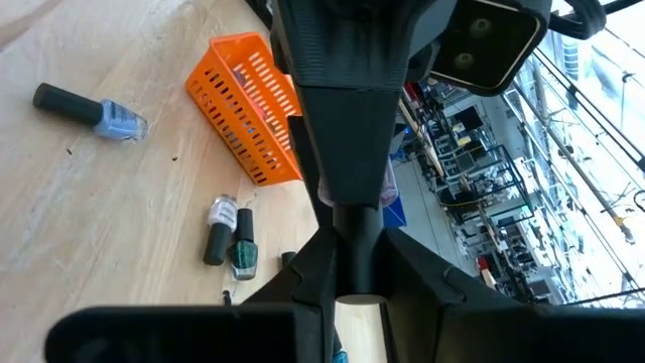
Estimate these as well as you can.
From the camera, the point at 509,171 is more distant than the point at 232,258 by 4.22 metres.
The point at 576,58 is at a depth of 3.84 metres.
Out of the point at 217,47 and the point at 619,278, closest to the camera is the point at 217,47.
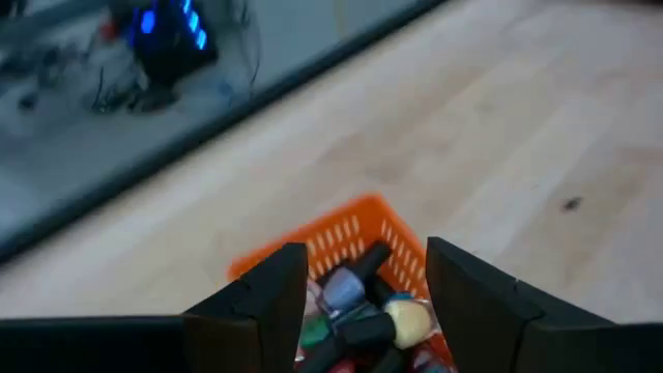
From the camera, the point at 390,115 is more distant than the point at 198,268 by 0.09 metres.
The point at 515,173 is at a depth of 0.30 metres.
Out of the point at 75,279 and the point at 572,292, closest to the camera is the point at 572,292.
